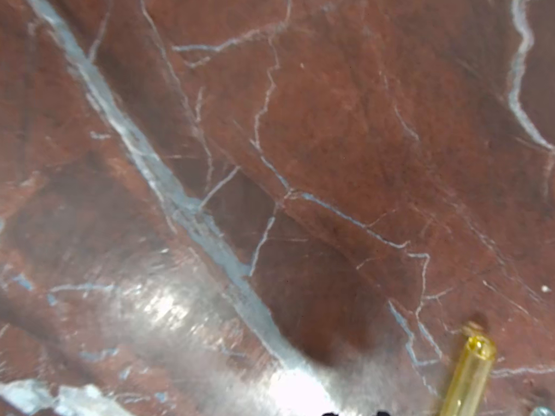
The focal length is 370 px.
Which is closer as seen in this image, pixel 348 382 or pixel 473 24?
pixel 473 24

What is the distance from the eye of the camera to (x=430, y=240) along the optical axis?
98 millimetres

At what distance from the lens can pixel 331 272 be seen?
4.05 inches

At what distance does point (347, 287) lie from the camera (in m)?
0.10

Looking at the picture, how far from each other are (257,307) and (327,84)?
6.0cm

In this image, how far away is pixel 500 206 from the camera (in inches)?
3.71

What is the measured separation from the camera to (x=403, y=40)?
90 mm

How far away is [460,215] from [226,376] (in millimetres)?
81

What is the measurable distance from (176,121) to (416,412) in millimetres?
106

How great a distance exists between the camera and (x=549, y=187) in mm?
92

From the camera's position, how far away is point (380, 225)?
99 millimetres

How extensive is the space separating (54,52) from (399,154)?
87mm

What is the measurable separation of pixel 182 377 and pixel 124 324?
0.02 meters

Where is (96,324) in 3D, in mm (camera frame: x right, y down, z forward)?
(-48, 30, 112)

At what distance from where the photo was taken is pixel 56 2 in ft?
0.32

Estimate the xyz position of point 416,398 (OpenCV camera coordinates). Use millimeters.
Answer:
(44, 56, 107)

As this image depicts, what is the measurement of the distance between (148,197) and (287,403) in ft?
0.23

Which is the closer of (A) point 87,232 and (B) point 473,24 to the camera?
(B) point 473,24

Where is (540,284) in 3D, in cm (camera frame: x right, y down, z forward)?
(7.9, 2.2, 9.7)

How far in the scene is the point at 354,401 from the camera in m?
0.11
